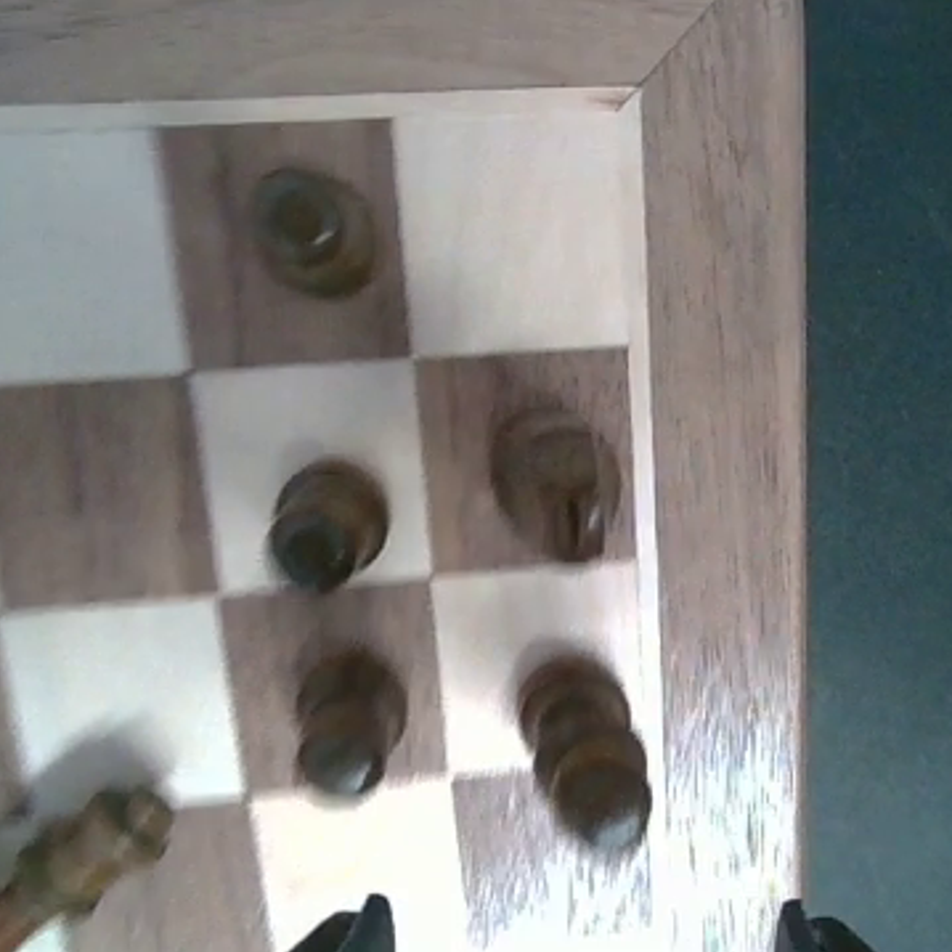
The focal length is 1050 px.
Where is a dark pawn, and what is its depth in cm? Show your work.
Location: (574, 714)
Opposite edges: (537, 773), (637, 738)
Size in pixels = sqrt((637 - 537)**2 + (773 - 738)**2) = 106 px
Real size ~ 1.3 cm
Distance from the camera = focal length * real size / size in pixels = 1050 * 1.3 / 106 = 12.9 cm
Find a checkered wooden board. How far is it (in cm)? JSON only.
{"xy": [22, 338], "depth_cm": 13.4}
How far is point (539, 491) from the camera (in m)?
0.11
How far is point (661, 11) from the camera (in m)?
0.14
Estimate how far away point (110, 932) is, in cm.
15.5
